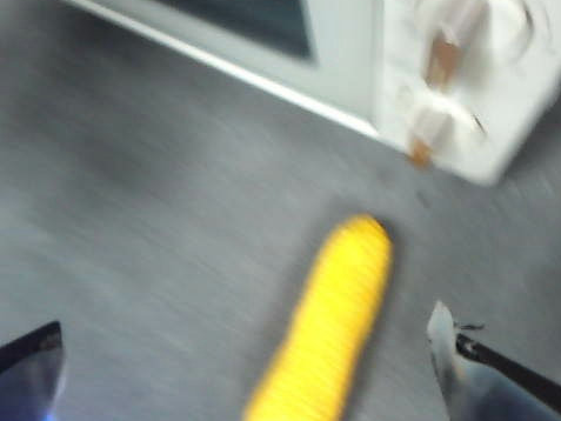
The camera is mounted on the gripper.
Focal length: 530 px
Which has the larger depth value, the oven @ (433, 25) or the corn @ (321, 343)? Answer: The corn
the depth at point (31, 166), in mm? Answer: Approx. 352 millimeters
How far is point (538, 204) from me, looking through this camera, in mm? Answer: Approx. 299 millimeters
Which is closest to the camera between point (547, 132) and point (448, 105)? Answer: Point (448, 105)
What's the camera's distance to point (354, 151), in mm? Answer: Approx. 324 millimeters
